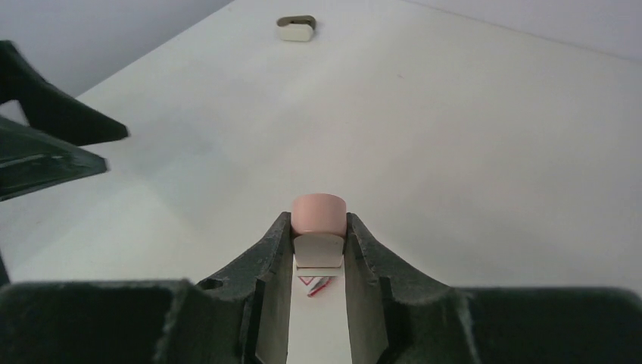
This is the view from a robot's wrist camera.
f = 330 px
Question: Does the gap between the lens and the spot at x=512, y=249 exceed 20in? Yes or no?
Answer: No.

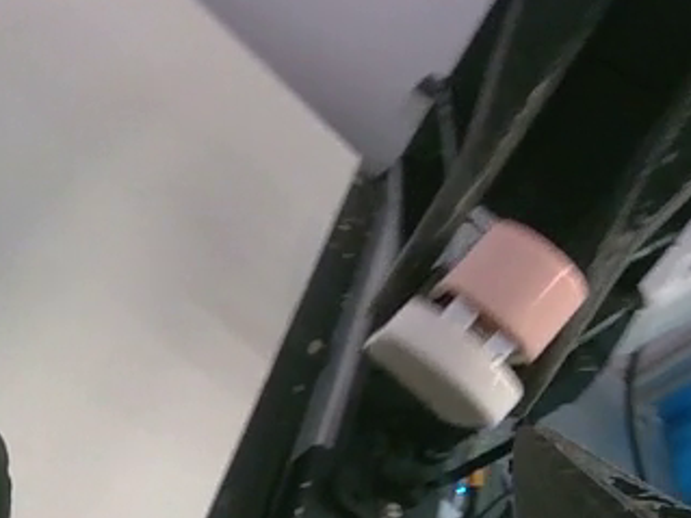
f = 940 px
Question: Does the gap between the lens and the spot at x=336, y=135 exceed 20in? Yes or no?
Answer: Yes.

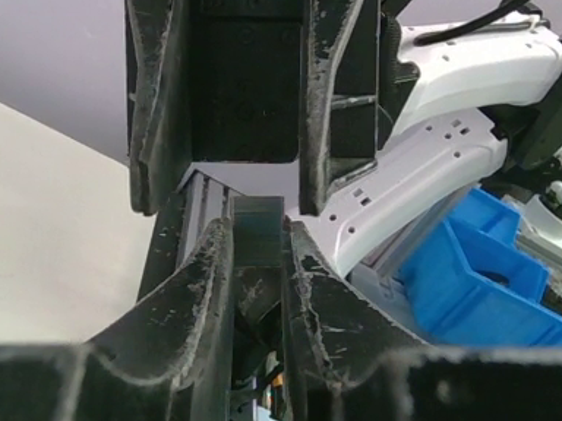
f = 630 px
Question: Does the gap between the lens and the spot at x=201, y=141 exceed 6in? Yes or no?
Answer: Yes.

